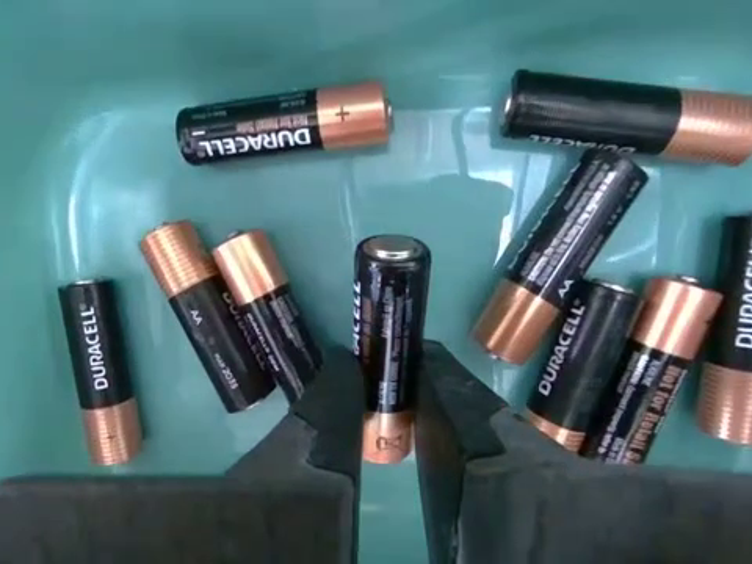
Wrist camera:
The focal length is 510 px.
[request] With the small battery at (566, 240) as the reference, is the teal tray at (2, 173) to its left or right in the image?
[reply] Left.
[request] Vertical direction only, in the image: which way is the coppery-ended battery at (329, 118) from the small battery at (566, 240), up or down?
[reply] Up.
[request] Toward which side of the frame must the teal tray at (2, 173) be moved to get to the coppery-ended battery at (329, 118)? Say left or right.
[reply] Right.
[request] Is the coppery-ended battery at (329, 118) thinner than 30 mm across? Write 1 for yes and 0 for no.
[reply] 1
